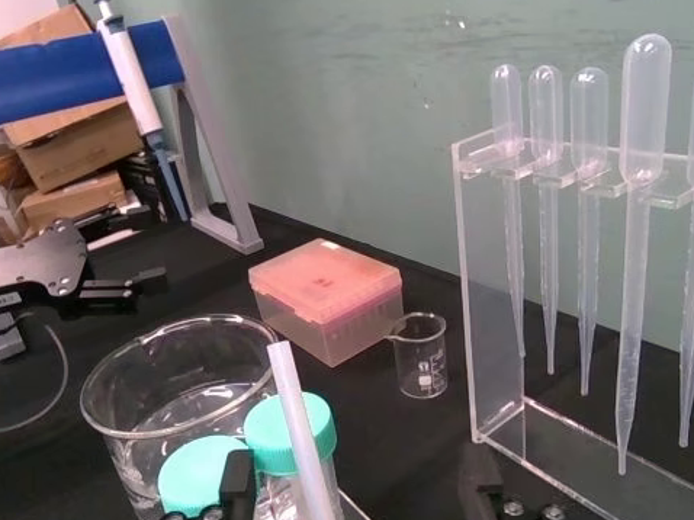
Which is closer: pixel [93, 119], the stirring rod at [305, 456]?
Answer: The stirring rod at [305, 456]
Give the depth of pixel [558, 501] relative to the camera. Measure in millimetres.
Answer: 306 mm
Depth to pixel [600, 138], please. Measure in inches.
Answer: 9.2 in
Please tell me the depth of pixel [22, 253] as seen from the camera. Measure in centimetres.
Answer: 39.8 cm
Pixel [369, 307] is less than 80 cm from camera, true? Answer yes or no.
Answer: Yes
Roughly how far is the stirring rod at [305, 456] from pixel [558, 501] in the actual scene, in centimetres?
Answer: 20.2 cm
